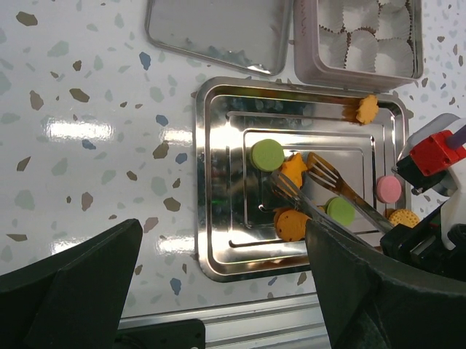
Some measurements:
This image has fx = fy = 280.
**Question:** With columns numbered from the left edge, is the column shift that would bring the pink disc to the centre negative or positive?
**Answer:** Negative.

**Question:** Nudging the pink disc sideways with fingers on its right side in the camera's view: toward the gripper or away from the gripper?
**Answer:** Toward the gripper.

